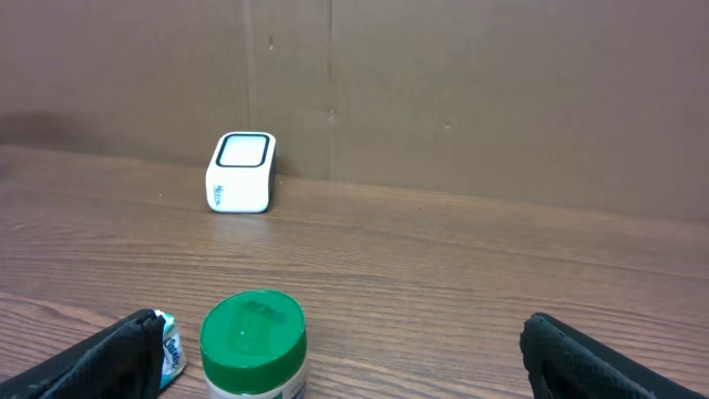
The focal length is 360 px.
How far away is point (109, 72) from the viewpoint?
664 millimetres

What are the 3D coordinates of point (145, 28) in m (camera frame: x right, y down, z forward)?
(-0.354, -0.292, 0.613)

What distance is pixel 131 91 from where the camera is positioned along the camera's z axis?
67.1 centimetres

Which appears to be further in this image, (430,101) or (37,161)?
(37,161)

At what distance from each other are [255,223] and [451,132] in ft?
1.11

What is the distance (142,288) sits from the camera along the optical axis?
0.38 metres

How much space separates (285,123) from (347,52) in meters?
0.16

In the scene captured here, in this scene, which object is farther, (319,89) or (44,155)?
(44,155)

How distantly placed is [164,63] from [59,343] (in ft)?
1.62

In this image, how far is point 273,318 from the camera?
22.8 cm

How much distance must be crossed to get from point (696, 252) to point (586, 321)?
0.27m

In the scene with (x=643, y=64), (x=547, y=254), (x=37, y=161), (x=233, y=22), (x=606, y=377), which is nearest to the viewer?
(x=606, y=377)

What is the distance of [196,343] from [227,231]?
0.628 feet

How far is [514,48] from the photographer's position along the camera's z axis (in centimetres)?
51.4

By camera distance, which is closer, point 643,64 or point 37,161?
point 643,64

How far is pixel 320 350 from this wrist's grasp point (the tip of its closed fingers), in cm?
24.0

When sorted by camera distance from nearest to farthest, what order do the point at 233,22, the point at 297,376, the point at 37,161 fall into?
1. the point at 297,376
2. the point at 233,22
3. the point at 37,161

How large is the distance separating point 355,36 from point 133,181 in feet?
1.48

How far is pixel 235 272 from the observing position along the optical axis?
1.336ft

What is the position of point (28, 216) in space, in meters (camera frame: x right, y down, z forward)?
(-0.455, 0.026, 0.501)

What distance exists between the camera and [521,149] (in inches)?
22.43

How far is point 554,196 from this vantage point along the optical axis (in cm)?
59.1

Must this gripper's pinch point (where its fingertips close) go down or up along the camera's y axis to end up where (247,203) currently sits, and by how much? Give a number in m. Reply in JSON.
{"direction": "up", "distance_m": 0.027}

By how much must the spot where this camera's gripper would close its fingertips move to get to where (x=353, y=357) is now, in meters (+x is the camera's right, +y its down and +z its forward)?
(0.002, 0.102, 0.213)

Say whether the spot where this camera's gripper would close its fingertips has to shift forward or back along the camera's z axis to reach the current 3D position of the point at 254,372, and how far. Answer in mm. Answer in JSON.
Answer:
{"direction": "forward", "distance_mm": 100}

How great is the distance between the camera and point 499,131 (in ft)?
1.85

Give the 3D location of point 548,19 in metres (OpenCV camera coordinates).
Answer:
(0.273, -0.246, 0.491)
